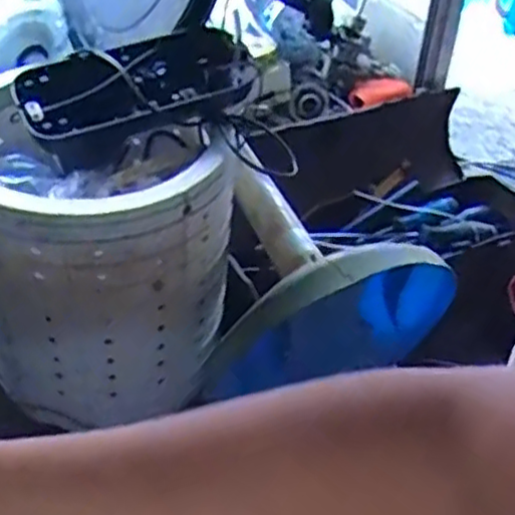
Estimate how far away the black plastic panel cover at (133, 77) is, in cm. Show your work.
Edges: (17, 102), (251, 57)
Physical span ≈ 24.0 cm
Span in the image = sqrt((251 - 17)^2 + (102 - 57)^2) = 238 px
Focal length ≈ 720 px
Depth = focal length * physical span / span in the image = 720 * 24.0 / 238 = 72.6 cm
